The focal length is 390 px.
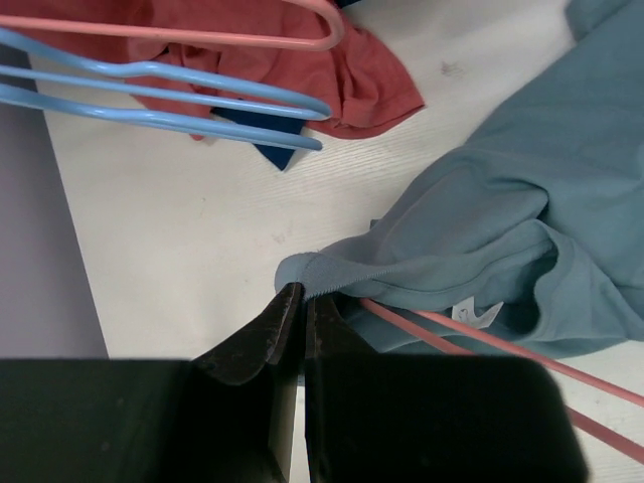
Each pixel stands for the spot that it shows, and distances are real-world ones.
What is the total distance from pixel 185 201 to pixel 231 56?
0.17m

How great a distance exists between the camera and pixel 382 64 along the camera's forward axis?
37.2cm

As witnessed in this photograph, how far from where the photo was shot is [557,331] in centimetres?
27.9

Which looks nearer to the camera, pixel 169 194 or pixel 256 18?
pixel 256 18

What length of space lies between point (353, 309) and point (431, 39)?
313 mm

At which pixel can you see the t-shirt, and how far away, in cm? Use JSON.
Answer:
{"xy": [523, 171], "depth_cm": 27.3}

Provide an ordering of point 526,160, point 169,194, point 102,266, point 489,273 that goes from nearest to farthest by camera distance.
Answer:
point 489,273
point 526,160
point 169,194
point 102,266

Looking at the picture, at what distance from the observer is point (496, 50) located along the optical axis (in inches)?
13.96

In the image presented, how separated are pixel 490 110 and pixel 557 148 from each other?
7.6cm

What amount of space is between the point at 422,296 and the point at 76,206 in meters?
0.48

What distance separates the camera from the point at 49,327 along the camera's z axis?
475 mm

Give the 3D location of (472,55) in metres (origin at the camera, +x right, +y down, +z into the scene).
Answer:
(0.143, -0.177, 0.360)

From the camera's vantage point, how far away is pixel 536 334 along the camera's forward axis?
26.9cm

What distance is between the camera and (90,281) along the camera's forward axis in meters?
0.51

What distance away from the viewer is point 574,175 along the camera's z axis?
0.899ft

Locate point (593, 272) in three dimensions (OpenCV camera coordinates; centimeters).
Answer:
(19.6, 1.7, 27.8)

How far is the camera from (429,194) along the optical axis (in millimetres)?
283

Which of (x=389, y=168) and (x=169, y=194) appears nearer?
(x=389, y=168)
